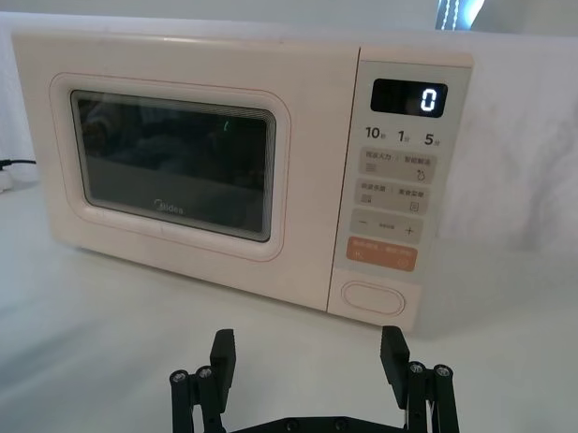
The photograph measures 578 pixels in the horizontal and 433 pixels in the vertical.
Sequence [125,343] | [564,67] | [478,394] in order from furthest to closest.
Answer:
[564,67] → [125,343] → [478,394]

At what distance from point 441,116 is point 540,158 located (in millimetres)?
412

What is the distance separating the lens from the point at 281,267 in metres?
0.359

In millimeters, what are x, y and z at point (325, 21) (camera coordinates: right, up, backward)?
(64, 342, -641)

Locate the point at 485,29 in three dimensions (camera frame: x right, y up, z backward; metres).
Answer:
(0.313, 0.298, -0.580)

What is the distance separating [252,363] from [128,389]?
9.6cm

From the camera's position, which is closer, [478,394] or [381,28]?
[478,394]

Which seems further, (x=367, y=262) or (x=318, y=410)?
(x=367, y=262)

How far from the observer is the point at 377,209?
306mm

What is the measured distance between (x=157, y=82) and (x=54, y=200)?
0.210 meters

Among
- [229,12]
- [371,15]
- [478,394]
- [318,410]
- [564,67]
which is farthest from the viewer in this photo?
[229,12]

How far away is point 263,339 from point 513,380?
21.9 centimetres

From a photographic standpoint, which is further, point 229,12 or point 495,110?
point 229,12

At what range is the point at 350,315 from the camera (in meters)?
0.351

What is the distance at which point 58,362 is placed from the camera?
0.296 m

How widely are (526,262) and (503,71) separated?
283 mm

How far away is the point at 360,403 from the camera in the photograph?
0.917 ft

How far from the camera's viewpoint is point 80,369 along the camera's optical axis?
0.291 metres

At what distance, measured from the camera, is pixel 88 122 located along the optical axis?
1.228 feet

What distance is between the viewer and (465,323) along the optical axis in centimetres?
38.0

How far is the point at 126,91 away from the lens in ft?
1.124

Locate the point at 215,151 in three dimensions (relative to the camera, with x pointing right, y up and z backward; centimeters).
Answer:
(-6.8, 6.0, -34.4)

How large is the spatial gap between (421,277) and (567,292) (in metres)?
0.270
